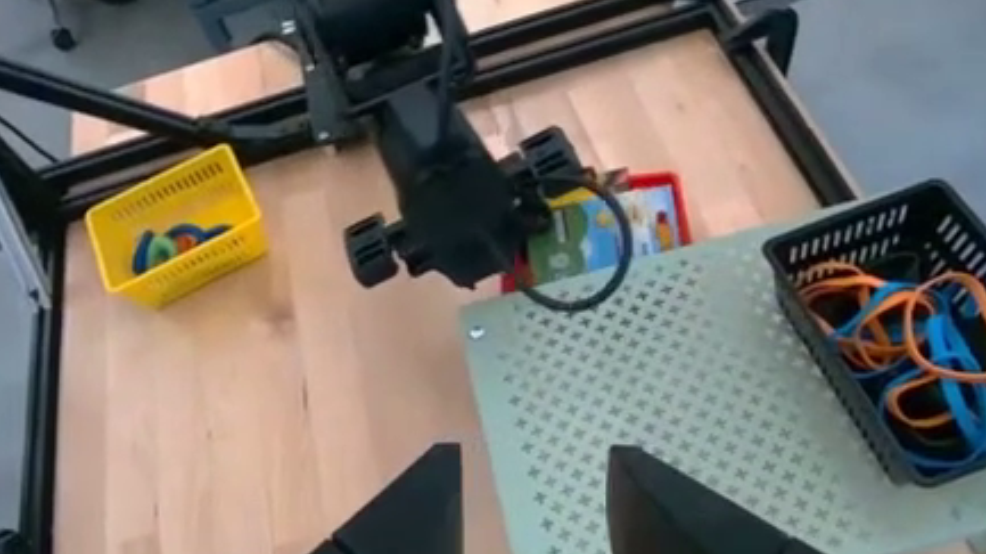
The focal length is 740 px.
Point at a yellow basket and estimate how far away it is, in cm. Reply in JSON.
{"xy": [196, 194], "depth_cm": 74.0}
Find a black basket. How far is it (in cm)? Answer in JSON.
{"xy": [921, 226], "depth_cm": 43.5}
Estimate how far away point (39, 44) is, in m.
2.419
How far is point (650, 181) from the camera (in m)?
0.614
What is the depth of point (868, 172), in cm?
170.3
